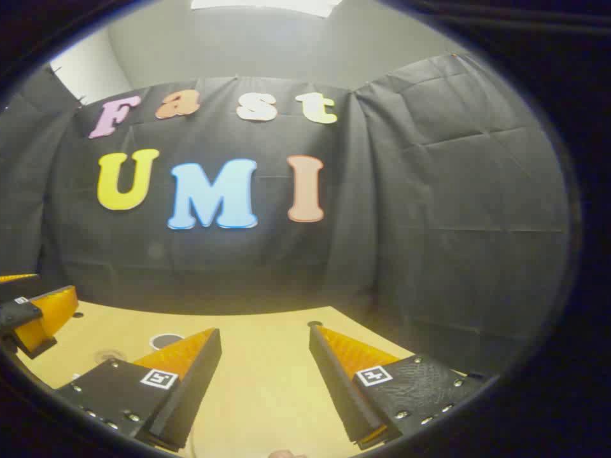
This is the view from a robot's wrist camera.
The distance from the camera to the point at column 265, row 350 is 43 cm.
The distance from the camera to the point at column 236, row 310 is 72 cm.
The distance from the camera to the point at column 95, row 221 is 53 cm.
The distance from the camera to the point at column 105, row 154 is 55 cm.
